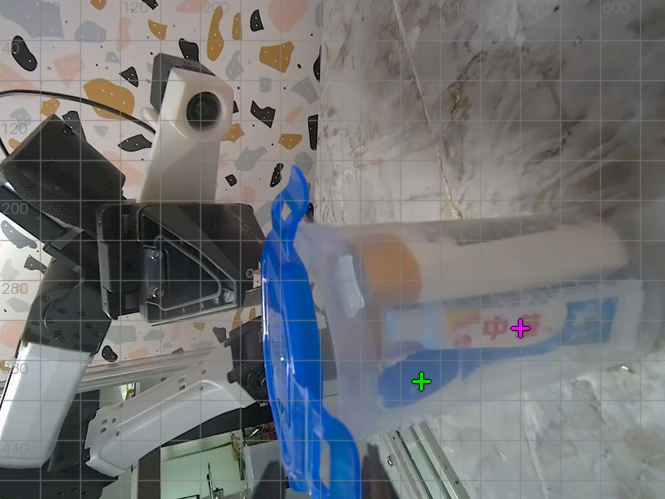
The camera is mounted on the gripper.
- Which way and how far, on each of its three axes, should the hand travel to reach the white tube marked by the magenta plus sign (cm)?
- Should be 7.5 cm right, 0.3 cm up and 5.7 cm forward.
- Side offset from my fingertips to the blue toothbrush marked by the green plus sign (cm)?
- Estimate: 3.3 cm right.
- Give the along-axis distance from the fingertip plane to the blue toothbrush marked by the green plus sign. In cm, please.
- I'd say 3.8 cm.
